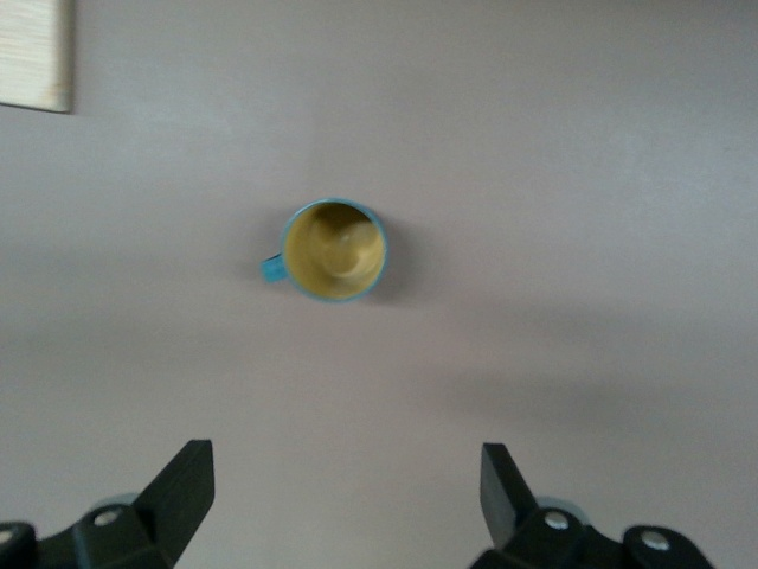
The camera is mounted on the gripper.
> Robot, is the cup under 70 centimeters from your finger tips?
Yep
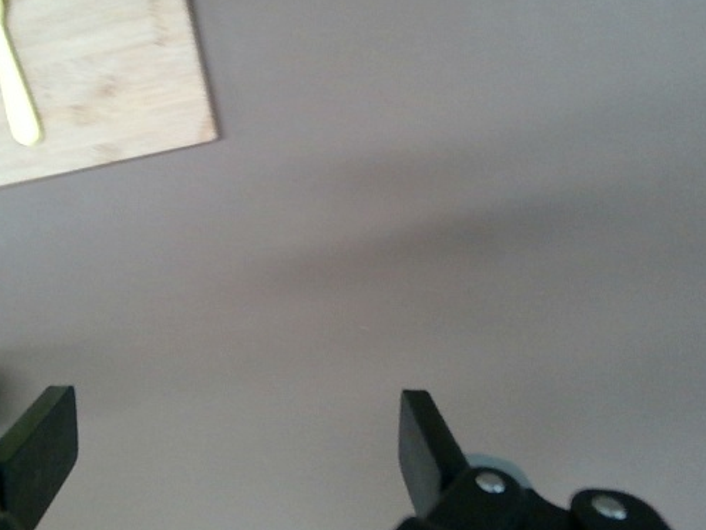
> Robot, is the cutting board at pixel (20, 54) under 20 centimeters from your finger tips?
Nope
